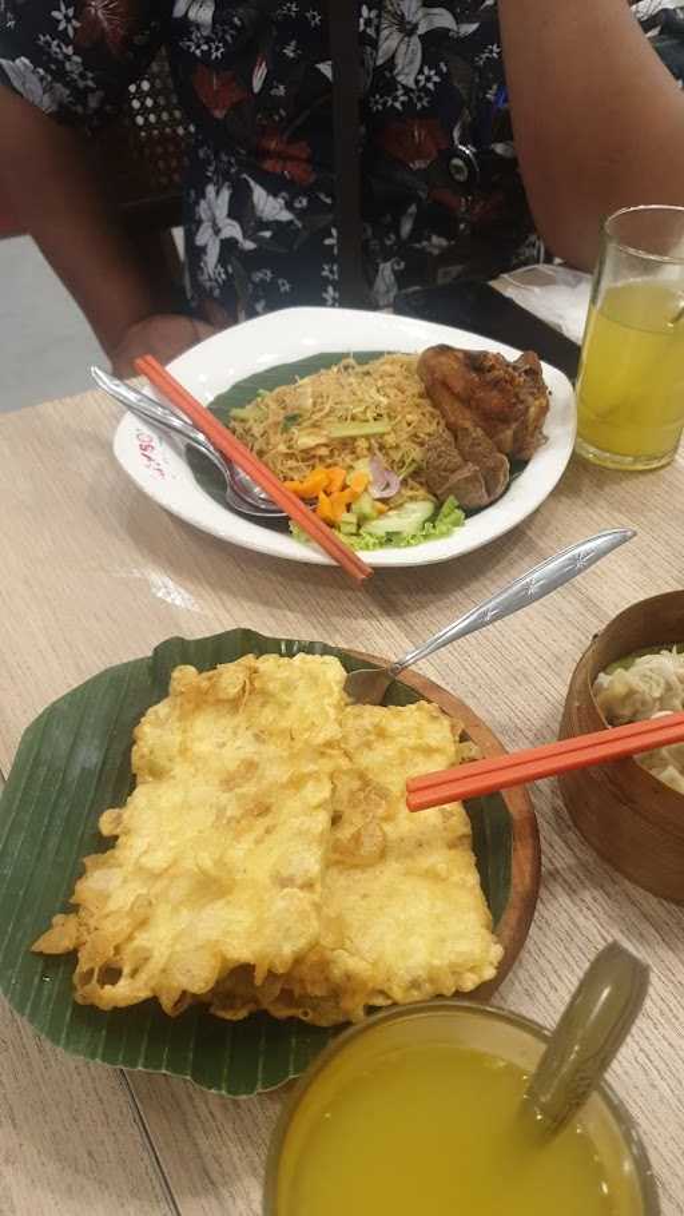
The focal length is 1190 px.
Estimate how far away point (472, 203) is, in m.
1.05
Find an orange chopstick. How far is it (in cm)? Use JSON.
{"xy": [253, 467], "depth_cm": 72.1}
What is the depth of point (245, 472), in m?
0.72
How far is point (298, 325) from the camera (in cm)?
86.4
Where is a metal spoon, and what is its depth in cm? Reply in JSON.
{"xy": [492, 611], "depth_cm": 62.0}
